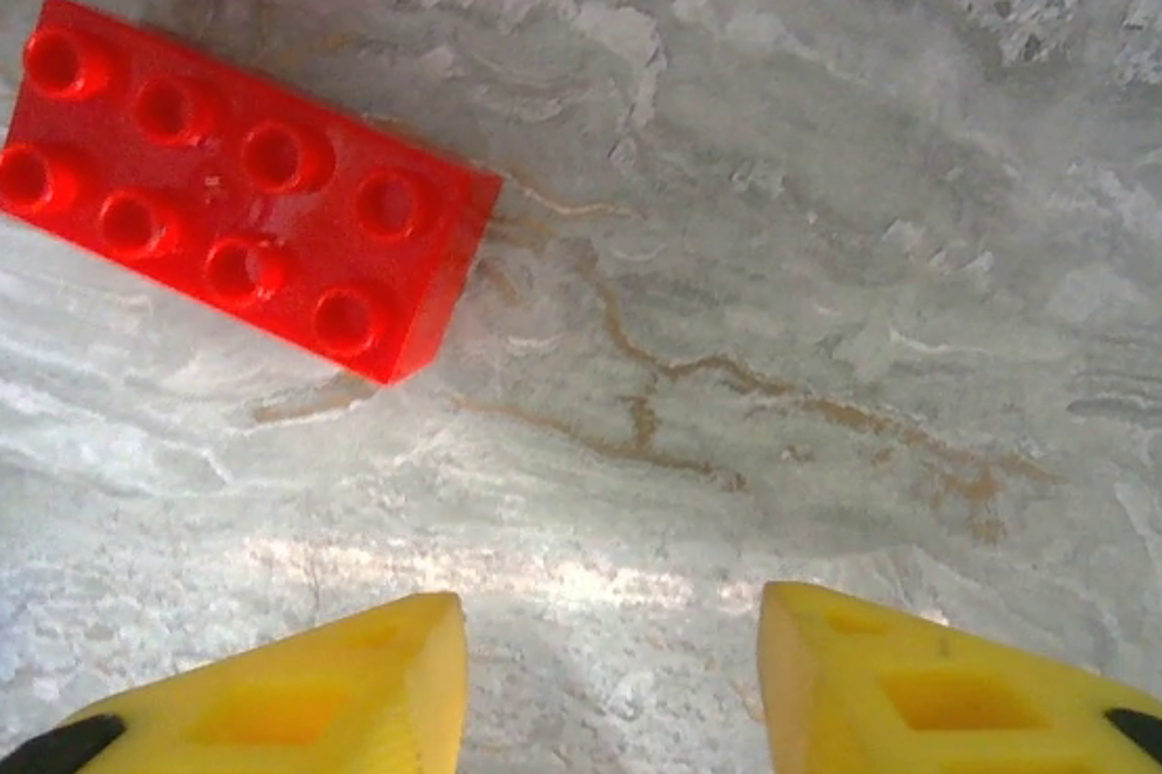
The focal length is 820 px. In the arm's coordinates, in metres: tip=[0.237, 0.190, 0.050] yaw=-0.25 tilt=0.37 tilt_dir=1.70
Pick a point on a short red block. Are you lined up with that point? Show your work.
Short red block: pixel (246, 196)
Going straight down, the gripper lands at: (645, 517)
Offset right in the image ≈ -0.049 m
Offset up in the image ≈ 0.051 m
Image right, in the arm's axes = (cos(yaw), sin(yaw)) = (cos(-0.25), sin(-0.25)) = (0.969, -0.247)
Image up, in the arm's axes = (-sin(yaw), cos(yaw)) = (0.247, 0.969)
Move = offset right · image right + offset up · image up = -0.049 · (0.969, -0.247) + 0.051 · (0.247, 0.969) = (-0.035, 0.062) m
Goal = tip + move = (0.237, 0.190) + (-0.035, 0.062) = (0.202, 0.252) m
Distance to move = √((-0.035)² + 0.062²) = 0.071 m
Lined up (within 0.02 m)? 0.071 ≥ 0.02, so no
